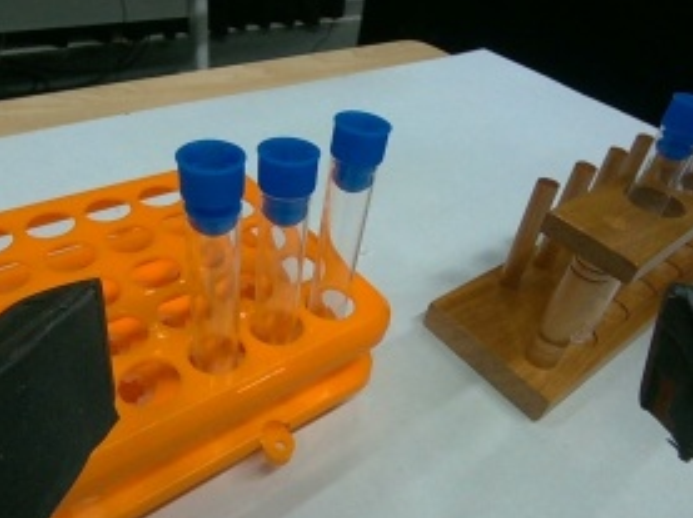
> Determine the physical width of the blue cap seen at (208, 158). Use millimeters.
14 mm
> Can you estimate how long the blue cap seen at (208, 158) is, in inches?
0.9 in
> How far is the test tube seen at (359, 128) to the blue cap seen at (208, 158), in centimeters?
4.5 cm
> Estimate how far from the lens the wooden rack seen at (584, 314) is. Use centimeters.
20.8 cm
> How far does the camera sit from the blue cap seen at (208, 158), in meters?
0.130 m
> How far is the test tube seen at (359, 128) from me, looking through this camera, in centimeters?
15.1 cm
